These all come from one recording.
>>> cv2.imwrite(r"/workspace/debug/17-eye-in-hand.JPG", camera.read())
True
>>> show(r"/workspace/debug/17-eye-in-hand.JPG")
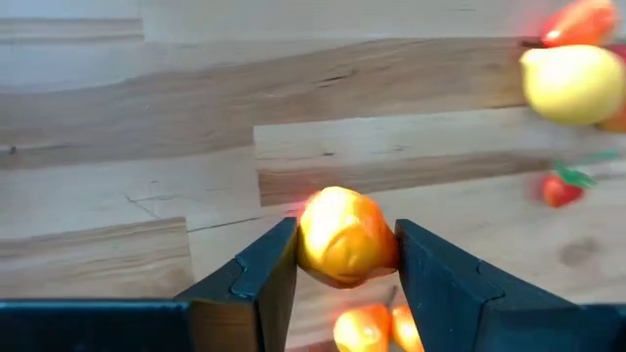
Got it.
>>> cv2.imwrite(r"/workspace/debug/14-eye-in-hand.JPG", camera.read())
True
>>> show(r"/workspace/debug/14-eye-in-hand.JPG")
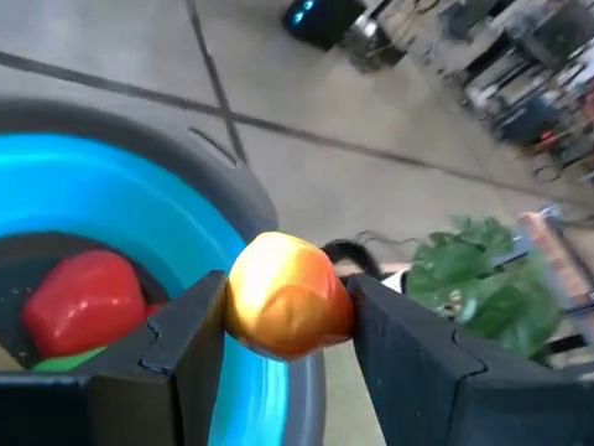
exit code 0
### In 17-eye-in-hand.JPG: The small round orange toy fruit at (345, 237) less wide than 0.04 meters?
Yes

